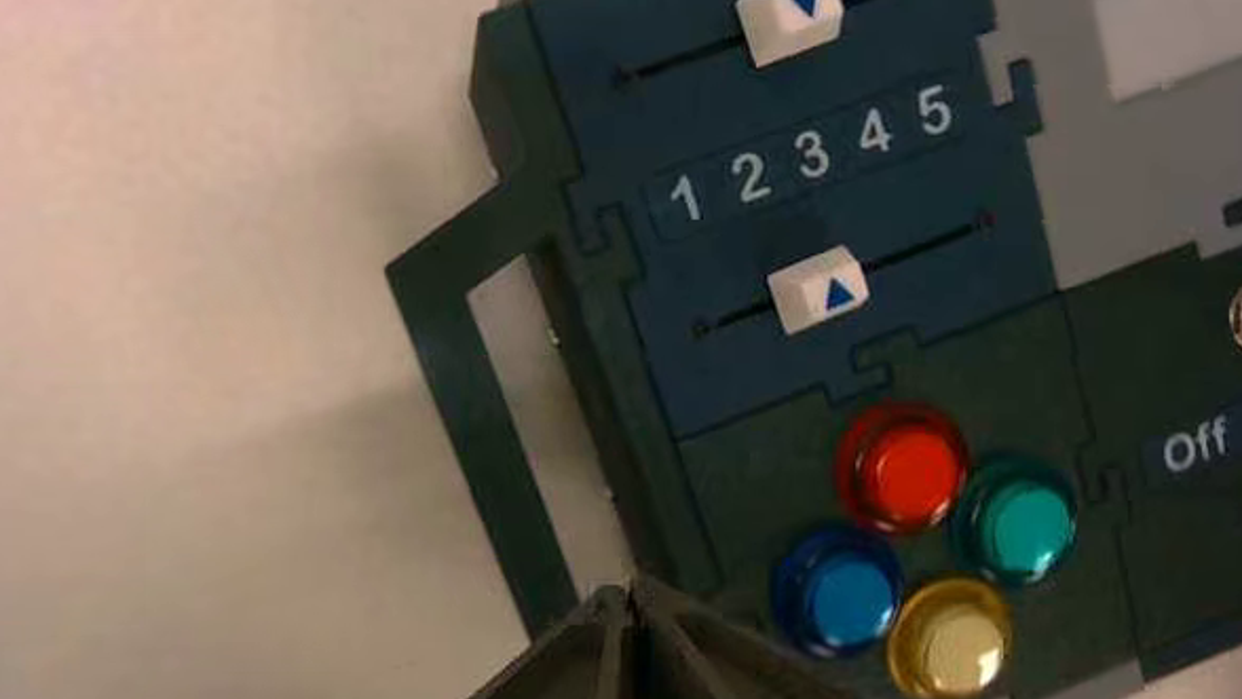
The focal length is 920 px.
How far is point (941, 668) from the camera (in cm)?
22.2
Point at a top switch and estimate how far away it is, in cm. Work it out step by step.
Location: (791, 13)
Opposite edges: (745, 34), (841, 0)
Apparent span = sqrt((841 - 745)**2 + (34 - 0)**2) = 102 px
Physical span ~ 2.0 cm
Distance = focal length * physical span / apparent span = 920 * 2.0 / 102 = 18.0 cm
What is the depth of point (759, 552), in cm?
21.9
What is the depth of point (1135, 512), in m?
0.23
